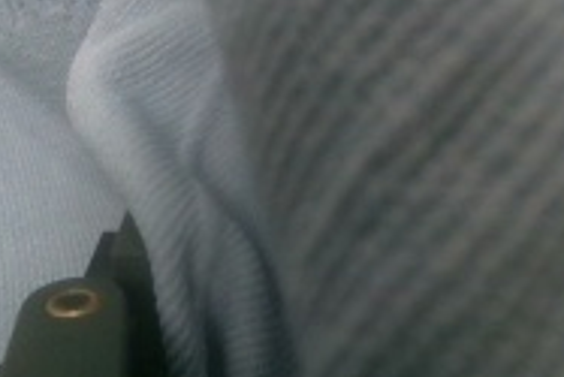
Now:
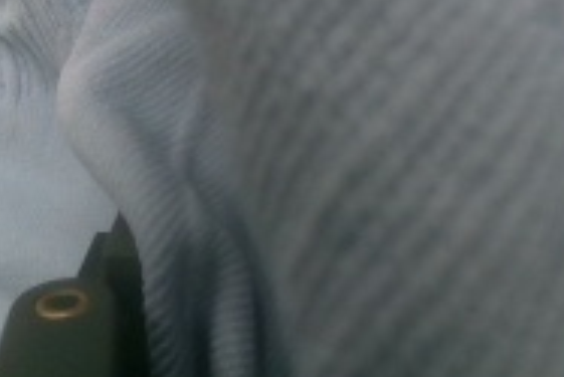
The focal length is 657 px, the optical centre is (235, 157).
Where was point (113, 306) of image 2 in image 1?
on the gripper
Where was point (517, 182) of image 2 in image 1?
moved
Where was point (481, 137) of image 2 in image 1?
moved
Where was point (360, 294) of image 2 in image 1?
moved
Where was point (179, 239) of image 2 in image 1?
moved
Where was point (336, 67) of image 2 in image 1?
moved
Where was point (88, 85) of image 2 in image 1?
moved
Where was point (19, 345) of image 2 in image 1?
on the gripper
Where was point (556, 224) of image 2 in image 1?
moved
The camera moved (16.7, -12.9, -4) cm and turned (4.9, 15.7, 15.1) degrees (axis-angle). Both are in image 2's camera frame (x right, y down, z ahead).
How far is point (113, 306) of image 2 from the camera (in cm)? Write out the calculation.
Match in image 1: it moves with the camera, so can't triangulate
Estimated depth ≈ 7.9 cm
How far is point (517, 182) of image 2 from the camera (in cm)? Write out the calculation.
Match in image 1: it moved, so can't triangulate
Estimated depth ≈ 5.8 cm
